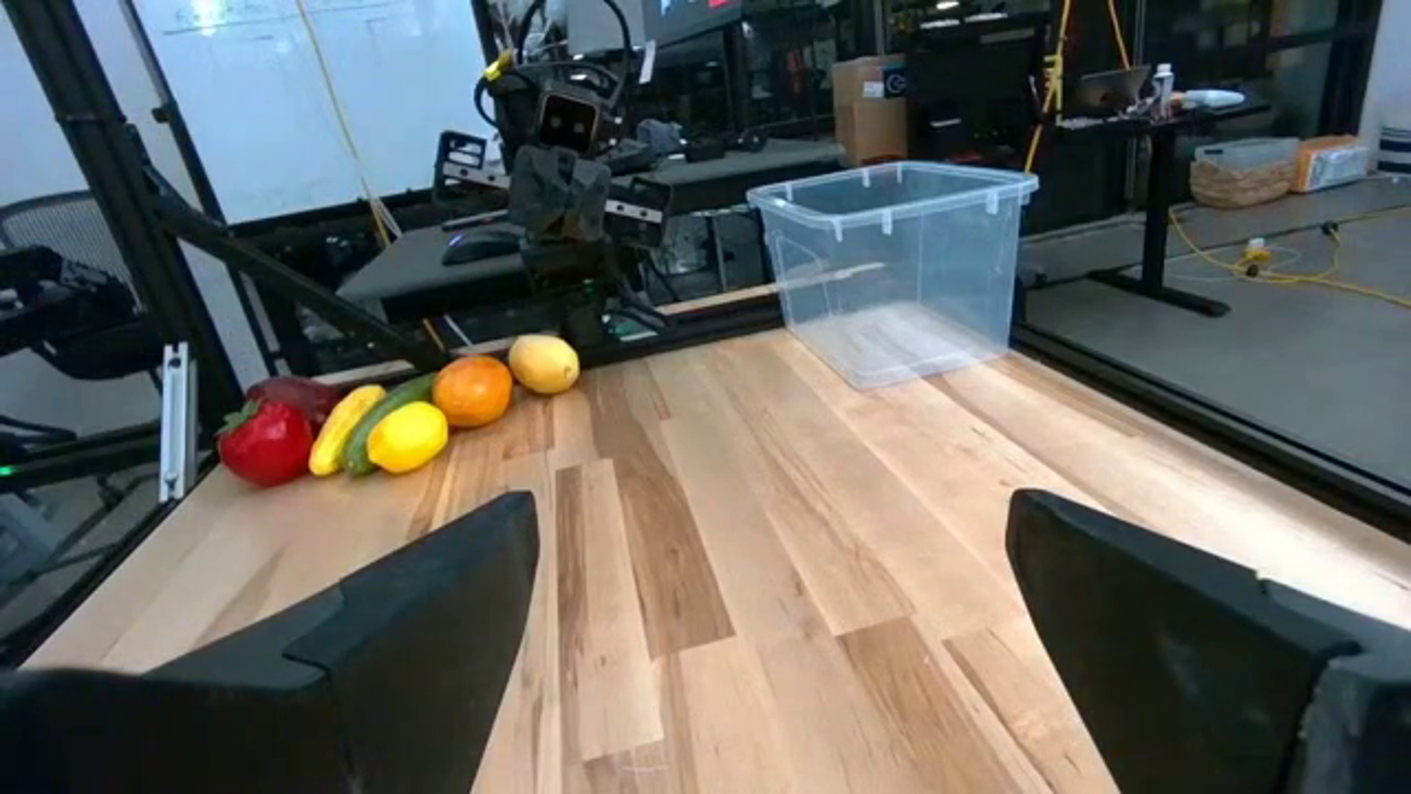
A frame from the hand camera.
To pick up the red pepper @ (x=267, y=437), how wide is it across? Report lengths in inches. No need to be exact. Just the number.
3

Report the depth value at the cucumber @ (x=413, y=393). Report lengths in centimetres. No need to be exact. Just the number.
64

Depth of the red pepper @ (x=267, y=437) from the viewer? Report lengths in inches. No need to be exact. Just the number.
23

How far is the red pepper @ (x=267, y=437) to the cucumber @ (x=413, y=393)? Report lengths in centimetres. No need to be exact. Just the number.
12

